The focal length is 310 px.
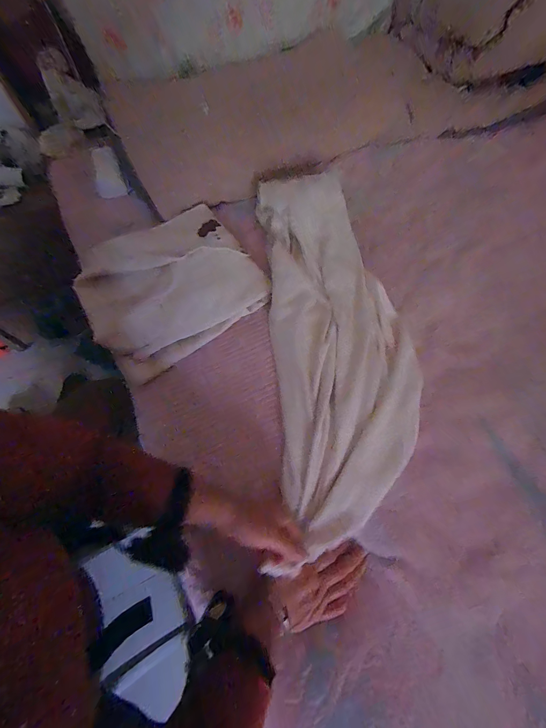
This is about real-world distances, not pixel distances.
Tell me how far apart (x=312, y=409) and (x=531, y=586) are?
0.384 meters

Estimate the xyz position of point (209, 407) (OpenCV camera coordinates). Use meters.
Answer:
(-0.112, 0.076, 0.541)

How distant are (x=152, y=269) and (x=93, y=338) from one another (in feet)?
0.574

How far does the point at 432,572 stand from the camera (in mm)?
436

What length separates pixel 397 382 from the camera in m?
0.515

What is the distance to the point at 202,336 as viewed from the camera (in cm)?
58.3

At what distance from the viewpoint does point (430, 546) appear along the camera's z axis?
0.450 metres

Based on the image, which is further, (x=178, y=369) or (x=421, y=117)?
(x=421, y=117)

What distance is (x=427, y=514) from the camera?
0.466 meters

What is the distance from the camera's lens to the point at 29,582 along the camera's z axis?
368mm

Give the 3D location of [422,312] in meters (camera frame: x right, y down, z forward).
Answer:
(0.304, -0.105, 0.624)

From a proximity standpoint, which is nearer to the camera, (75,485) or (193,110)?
(75,485)

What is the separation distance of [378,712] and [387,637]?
74 millimetres

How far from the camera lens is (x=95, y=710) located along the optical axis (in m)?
0.318

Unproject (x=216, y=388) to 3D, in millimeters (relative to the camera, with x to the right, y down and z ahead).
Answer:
(-102, 44, 556)

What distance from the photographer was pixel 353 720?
37.2 cm

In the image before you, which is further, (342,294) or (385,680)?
(342,294)

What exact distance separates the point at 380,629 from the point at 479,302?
58.8cm

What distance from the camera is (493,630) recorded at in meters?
0.406

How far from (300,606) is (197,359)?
0.411 meters

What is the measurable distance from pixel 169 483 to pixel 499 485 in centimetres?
51.1
